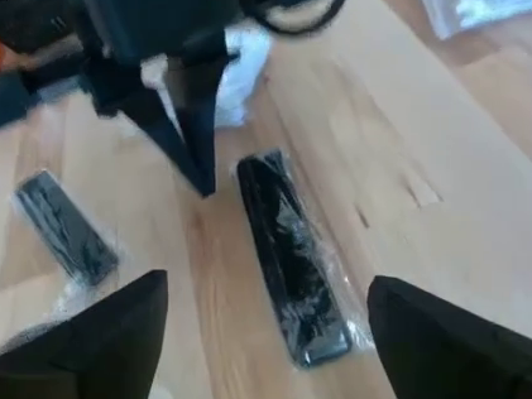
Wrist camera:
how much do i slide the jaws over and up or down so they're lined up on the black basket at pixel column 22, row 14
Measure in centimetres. left: 21.3, then up: 10.2
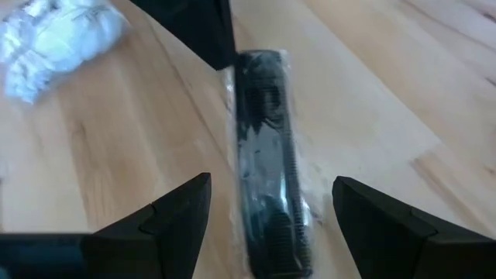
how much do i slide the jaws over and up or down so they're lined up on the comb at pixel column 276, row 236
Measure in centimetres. right: 0.2, then down: 2.6
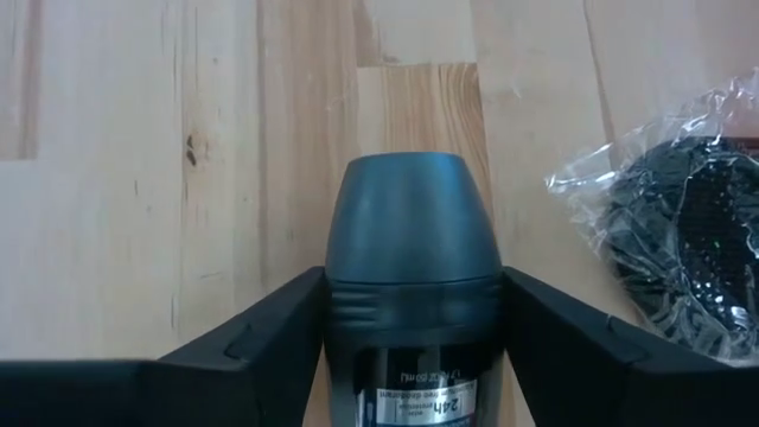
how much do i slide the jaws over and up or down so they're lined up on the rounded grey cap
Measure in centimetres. left: 0.3, then up: 2.2
